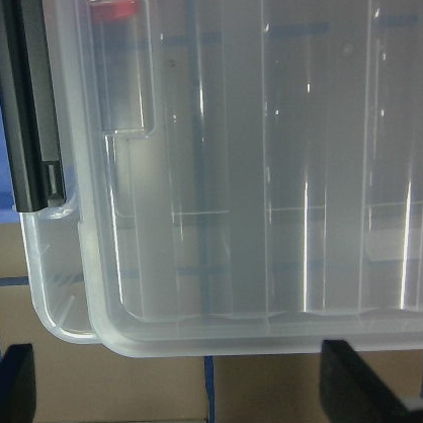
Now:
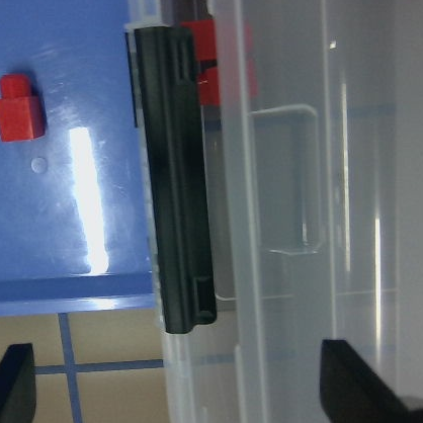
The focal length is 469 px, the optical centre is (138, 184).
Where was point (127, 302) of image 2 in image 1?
hidden
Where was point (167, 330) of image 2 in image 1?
[17, 208]
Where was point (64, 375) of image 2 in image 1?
out of view
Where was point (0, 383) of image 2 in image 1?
on the gripper
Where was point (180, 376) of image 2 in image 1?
[36, 254]
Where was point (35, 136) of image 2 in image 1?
out of view
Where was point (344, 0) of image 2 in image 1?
out of view
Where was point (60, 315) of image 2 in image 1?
out of view
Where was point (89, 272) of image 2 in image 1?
out of view
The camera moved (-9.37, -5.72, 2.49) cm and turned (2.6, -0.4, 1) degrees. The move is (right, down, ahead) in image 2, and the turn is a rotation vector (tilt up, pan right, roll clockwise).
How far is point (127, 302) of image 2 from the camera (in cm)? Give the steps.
Match in image 1: hidden, so can't triangulate
Estimated depth: about 44.5 cm
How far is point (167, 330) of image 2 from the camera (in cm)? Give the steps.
Match in image 1: (17, 208)
Lens distortion: small
Without the rotation = (17, 208) rotated by (-2.6, 0.4, -1) degrees = (21, 231)
Disparity in x = 21 - 167 = -146 px
Pixels from centre = 21 - 138 = -117 px
Depth = (focal length * move right - pixels from centre * move ahead) / disparity = (469 * (-9.37) - (-117) * 2.49) / (-146) = (-4394.53 - (-291.33)) / (-146) = -4103.2 / (-146) = 28.1 cm
